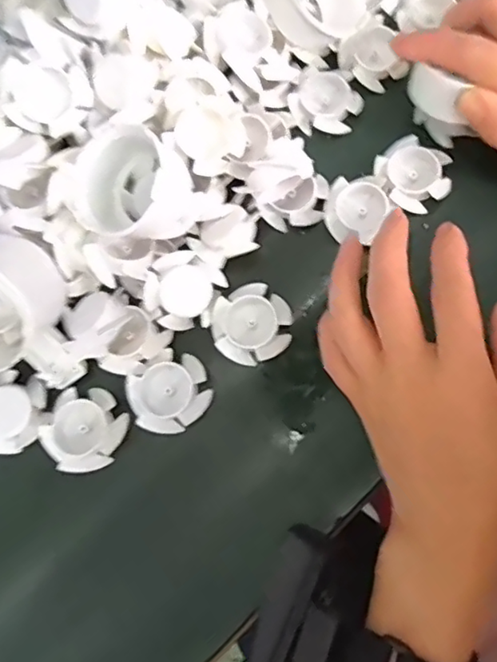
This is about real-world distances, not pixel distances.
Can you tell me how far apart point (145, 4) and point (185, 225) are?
116 mm

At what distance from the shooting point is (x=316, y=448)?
13.35 inches

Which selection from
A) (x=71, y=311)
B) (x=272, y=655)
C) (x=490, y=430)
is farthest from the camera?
(x=71, y=311)

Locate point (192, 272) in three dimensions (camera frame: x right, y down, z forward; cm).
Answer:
(-2.9, -3.1, 30.5)

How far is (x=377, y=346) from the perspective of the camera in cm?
25.6

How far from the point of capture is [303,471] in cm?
33.5

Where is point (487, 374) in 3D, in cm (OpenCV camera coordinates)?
(10.2, 1.8, 24.1)

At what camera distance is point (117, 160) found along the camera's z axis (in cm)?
29.2

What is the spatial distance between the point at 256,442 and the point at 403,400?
0.11 meters

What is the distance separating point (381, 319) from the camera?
25.5 centimetres

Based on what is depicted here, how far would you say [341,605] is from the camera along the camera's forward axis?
25.9cm

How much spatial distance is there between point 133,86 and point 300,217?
11.1 centimetres

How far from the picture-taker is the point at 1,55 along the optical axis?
0.31 m

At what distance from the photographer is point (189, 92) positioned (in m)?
0.30

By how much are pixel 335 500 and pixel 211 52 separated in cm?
25.6

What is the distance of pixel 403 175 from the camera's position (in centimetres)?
31.0

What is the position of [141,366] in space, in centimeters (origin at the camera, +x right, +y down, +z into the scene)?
(-5.5, 1.8, 30.9)

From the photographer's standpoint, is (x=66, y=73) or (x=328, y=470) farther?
(x=328, y=470)

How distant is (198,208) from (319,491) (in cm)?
17.1

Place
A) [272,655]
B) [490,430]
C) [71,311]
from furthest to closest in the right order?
[71,311]
[272,655]
[490,430]

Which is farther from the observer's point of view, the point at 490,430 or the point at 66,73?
the point at 66,73

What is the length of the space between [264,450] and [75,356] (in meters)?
0.12
